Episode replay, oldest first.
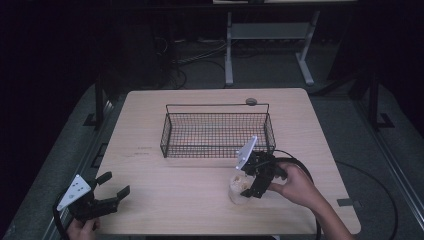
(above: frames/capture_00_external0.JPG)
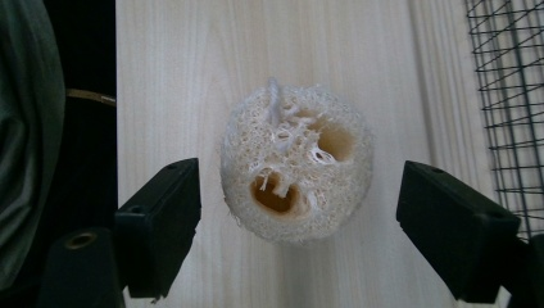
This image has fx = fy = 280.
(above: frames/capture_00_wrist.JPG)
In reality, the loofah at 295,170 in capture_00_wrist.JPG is 5.7 cm wide.
